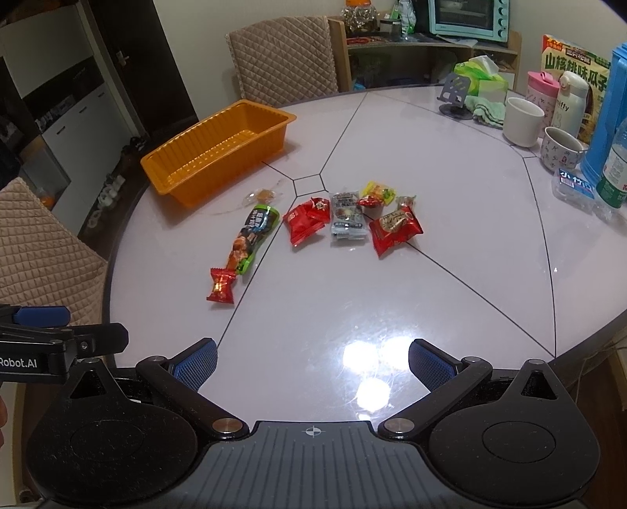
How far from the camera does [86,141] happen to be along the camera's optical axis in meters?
1.785

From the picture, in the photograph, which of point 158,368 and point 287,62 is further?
point 287,62

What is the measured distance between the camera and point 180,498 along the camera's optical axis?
1.34 inches

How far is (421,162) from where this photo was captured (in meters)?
0.450

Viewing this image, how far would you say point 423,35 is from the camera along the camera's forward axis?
3.068ft

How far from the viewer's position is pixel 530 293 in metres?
0.283

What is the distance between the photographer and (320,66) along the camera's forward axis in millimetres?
1046

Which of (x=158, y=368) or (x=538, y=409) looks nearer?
(x=538, y=409)

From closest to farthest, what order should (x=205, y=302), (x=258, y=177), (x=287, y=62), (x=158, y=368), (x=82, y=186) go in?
(x=158, y=368)
(x=205, y=302)
(x=258, y=177)
(x=287, y=62)
(x=82, y=186)

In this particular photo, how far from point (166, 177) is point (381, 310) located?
52.0cm

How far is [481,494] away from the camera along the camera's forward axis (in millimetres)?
33

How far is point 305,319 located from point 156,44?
3166 mm

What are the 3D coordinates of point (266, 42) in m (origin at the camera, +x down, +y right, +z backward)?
(-0.954, -0.194, -0.942)

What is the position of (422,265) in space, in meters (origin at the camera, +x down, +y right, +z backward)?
(-0.006, 0.131, -0.335)

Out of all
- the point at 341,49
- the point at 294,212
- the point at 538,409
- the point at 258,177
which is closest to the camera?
the point at 538,409

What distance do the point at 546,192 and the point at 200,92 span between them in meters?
1.561

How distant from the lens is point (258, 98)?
112.3 cm

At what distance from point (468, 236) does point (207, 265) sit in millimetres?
357

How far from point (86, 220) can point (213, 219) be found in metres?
2.163

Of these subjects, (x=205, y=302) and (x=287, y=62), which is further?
(x=287, y=62)

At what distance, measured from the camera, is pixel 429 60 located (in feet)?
3.891

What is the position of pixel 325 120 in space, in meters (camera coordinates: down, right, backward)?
(-0.332, 0.028, -0.587)

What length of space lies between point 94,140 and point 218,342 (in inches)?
107.56
